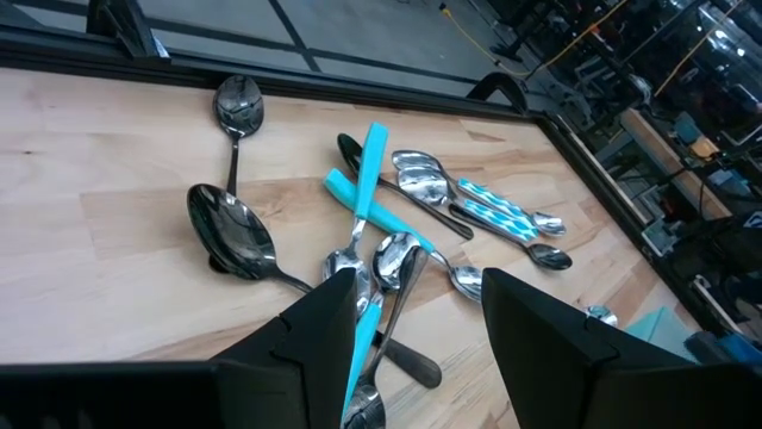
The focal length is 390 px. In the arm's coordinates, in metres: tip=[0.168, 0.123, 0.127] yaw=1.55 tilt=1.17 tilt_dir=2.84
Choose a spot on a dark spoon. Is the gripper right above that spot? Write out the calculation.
Dark spoon: at (350, 148)
Spot straight below the gripper: (253, 411)
Error right in the picture ≈ 0.029 m
Error up in the picture ≈ 0.214 m
Picture right, in the arm's axes = (cos(yaw), sin(yaw)) = (cos(1.55), sin(1.55)) = (0.021, 1.000)
Picture up, in the arm's axes = (-sin(yaw), cos(yaw)) = (-1.000, 0.021)
Move = error right · picture right + error up · picture up = 0.029 · (0.021, 1.000) + 0.214 · (-1.000, 0.021) = (-0.213, 0.033) m
New position = tip + move = (0.168, 0.123) + (-0.213, 0.033) = (-0.045, 0.156) m
Length of the move = √((-0.213)² + 0.033²) = 0.216 m
Lined up (within 0.02 m)? 0.216 ≥ 0.02, so no
